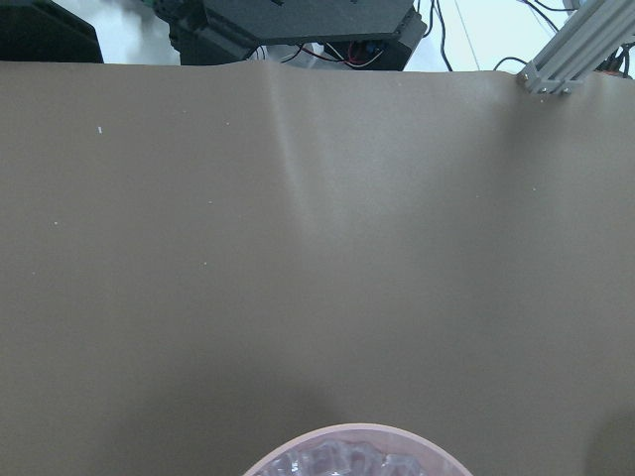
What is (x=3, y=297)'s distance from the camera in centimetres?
29.9

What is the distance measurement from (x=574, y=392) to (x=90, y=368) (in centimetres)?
34.8

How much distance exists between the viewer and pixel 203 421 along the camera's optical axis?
295 mm

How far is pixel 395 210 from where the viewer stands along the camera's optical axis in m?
0.381

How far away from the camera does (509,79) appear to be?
0.463 m

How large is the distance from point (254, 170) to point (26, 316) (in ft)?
0.617

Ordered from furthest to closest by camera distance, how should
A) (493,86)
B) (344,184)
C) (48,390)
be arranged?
1. (493,86)
2. (344,184)
3. (48,390)

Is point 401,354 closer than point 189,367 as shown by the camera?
No

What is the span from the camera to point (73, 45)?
39.4cm

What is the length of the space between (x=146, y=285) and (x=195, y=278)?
0.033 meters

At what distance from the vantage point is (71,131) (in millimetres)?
351

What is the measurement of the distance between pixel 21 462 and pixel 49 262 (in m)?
0.124

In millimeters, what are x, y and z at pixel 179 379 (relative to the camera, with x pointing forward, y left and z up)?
(302, 91, -91)

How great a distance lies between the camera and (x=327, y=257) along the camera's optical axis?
0.354 meters

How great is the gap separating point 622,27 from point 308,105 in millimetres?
287

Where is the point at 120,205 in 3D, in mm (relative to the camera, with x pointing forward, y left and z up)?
(337, 144, 26)

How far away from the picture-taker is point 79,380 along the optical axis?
290mm

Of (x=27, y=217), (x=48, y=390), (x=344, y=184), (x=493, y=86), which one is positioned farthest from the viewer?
(x=493, y=86)

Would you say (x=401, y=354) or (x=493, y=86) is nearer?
(x=401, y=354)

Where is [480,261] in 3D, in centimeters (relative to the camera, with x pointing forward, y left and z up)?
(37.9, -13.4, -1.7)

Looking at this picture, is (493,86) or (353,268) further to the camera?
(493,86)

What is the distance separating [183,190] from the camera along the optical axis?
351 mm

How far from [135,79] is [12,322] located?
0.208m
